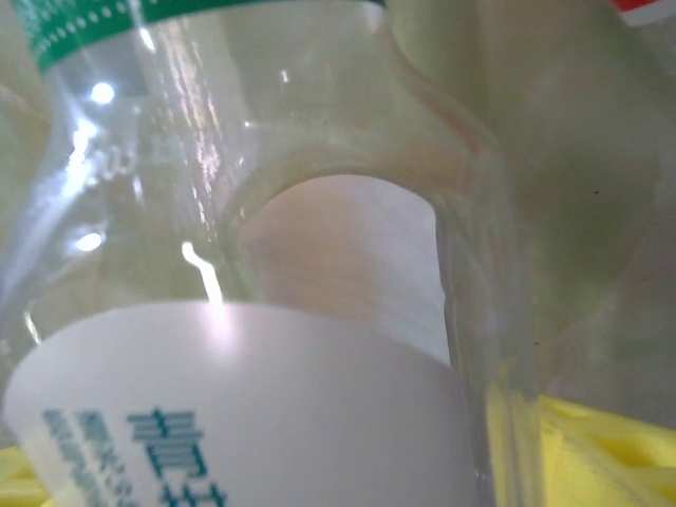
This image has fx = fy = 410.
(1) How far away does pixel [627, 257] sit from the point where this was shot (inches)? Just the number.
Solution: 3.5
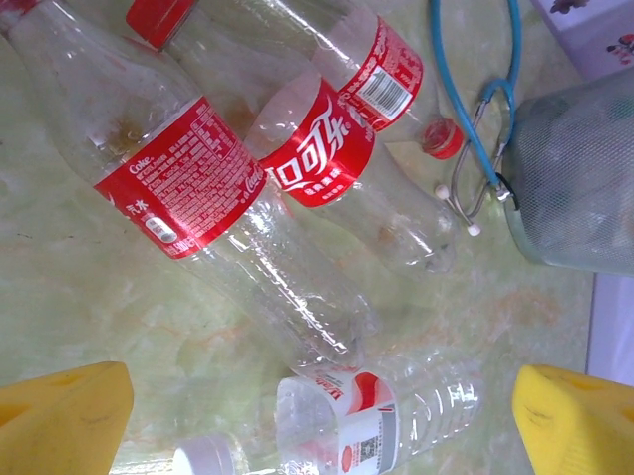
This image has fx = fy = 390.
(2) How far away does pixel [362, 217] sit from the point where this was shot (inches)? Just the number.
Solution: 9.4
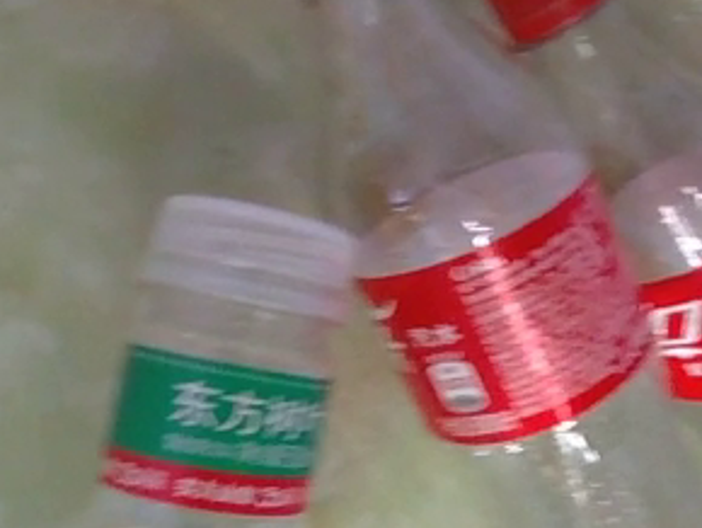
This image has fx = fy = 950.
(3) How far away does pixel [562, 316] sit from the point where this was shot (inches)? Just the number.
Solution: 7.9
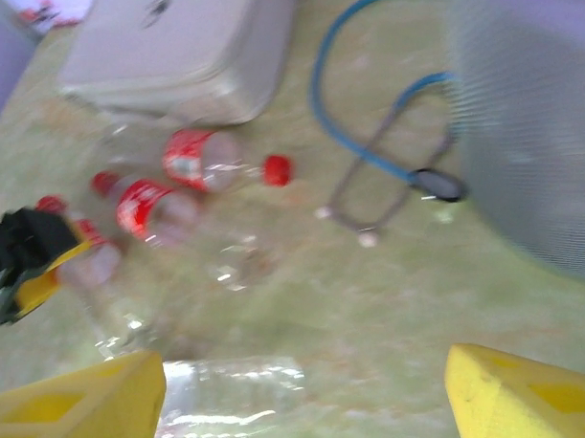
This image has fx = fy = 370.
(4) How far away does pixel [303, 305] sit from the point where this was shot (inches)? Just the number.
Solution: 13.0
